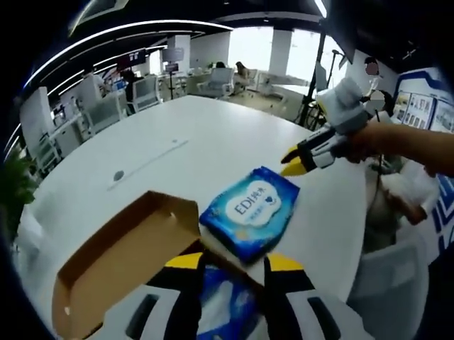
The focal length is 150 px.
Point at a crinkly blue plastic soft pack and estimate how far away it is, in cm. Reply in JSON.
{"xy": [248, 216], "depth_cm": 23.8}
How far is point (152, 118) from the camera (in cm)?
61.4
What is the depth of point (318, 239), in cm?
25.1
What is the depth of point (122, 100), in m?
1.662
